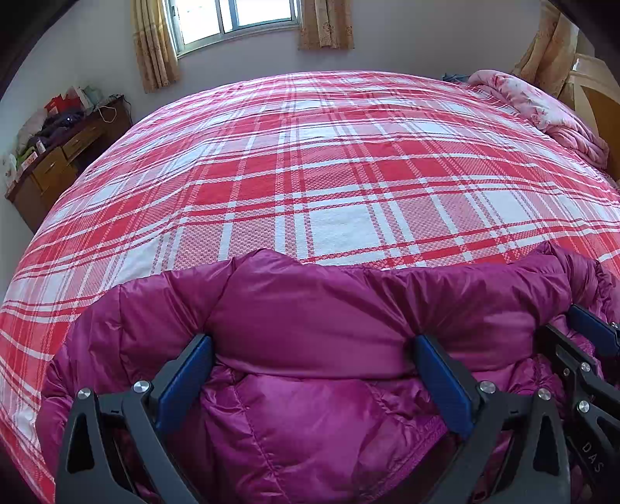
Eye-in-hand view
Prompt: How far does the big puffy purple-pink quilted jacket at [310, 321] lie from the point of view of this shot? Round it. Reply in plain English.
Response: About 9 centimetres from the camera.

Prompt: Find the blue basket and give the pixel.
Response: I'd need a view that shows the blue basket, and this one doesn't.

